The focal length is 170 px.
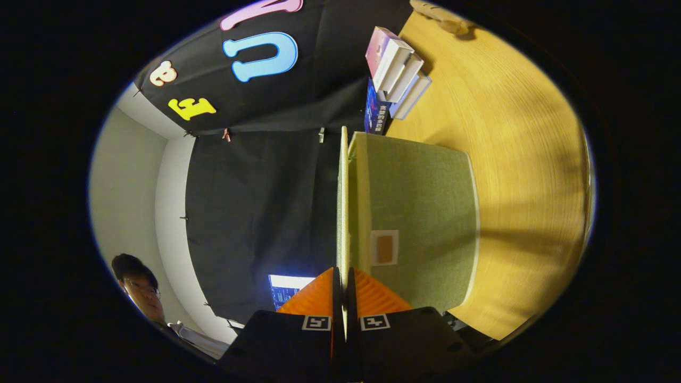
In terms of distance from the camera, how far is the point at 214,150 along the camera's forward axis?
108.9 centimetres

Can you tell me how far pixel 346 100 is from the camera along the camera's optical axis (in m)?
0.917

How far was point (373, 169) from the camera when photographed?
176 millimetres

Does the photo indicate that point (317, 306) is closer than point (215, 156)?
Yes

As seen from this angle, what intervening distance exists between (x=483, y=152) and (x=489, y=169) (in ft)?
0.098

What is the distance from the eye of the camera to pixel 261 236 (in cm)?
102.5

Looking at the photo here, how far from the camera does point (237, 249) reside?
3.273 feet

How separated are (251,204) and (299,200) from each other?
1.124 ft

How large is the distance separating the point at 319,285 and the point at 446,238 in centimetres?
15.4

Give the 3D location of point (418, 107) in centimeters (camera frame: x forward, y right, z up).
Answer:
(32.4, 16.7, 23.8)

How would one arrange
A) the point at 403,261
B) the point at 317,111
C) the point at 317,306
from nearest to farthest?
the point at 317,306
the point at 403,261
the point at 317,111

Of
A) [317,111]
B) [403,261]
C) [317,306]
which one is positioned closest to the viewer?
[317,306]

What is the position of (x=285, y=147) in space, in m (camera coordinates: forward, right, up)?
(1.099, -0.411, 0.398)

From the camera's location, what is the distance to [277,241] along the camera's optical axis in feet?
3.365

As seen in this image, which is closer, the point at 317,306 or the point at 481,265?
the point at 317,306

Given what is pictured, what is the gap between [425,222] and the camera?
0.576ft

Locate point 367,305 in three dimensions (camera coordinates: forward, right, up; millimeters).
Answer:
(82, 13, -70)

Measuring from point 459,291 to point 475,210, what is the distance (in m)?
0.133

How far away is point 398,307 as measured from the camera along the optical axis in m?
0.076

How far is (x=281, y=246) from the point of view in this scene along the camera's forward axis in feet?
3.356

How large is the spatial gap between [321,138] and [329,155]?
5.97 inches

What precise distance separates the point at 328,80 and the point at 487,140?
880mm

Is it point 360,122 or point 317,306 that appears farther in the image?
point 360,122
